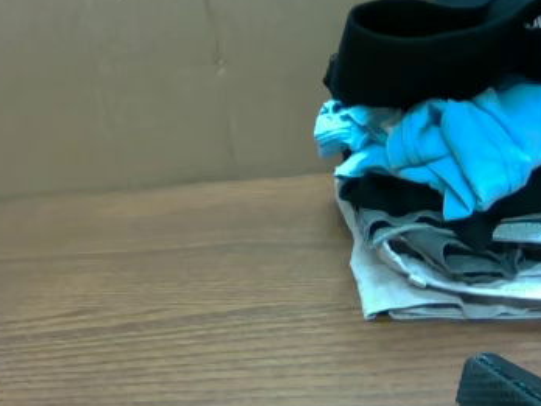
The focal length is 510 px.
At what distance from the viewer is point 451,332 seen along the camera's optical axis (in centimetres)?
37.0

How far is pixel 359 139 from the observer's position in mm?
409

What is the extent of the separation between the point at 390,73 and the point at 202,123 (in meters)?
0.35

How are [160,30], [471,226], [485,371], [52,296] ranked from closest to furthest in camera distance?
[485,371] < [471,226] < [52,296] < [160,30]

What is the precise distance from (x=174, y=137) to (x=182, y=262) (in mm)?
208

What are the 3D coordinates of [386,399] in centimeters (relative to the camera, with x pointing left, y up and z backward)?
(-7.1, -12.1, -32.2)

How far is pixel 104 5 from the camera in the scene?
567 mm

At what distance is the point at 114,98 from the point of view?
61.8 centimetres

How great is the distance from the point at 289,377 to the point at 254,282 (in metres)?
0.12

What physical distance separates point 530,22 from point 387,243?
16.8 centimetres

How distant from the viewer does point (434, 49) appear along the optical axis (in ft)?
0.99

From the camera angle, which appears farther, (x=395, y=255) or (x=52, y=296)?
(x=52, y=296)

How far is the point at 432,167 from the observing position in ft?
1.16

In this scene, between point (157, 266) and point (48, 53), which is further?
point (48, 53)

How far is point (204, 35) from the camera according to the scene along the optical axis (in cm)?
58.1

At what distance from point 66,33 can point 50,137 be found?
141 millimetres

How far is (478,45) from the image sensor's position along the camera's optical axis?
30.5 centimetres

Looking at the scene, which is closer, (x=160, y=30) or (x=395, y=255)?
(x=395, y=255)

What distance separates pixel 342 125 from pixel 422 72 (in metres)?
0.12

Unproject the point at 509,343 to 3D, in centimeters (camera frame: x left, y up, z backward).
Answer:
(-15.9, -9.4, -35.5)

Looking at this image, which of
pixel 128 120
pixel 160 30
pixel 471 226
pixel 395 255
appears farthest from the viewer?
pixel 128 120

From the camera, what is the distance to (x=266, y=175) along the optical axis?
0.66 m

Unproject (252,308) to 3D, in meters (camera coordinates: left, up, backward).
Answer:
(0.015, -0.086, -0.415)
